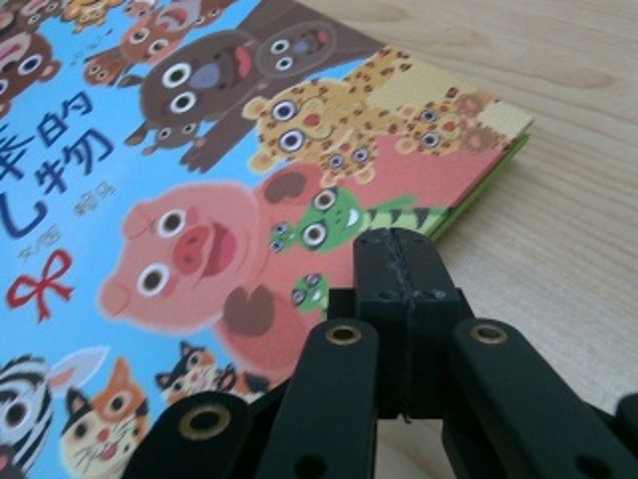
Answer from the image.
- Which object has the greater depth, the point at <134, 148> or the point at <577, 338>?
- The point at <134, 148>
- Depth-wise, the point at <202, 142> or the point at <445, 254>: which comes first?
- The point at <445, 254>
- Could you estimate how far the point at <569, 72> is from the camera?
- Roughly 14.1cm
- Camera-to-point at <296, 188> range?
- Roughly 12.8cm
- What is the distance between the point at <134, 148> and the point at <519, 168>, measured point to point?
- Roughly 12.9cm
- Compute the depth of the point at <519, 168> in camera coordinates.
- Roughly 13.1cm
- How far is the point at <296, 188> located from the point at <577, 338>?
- Roughly 8.6cm
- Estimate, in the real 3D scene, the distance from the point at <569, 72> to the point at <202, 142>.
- Roughly 12.6cm
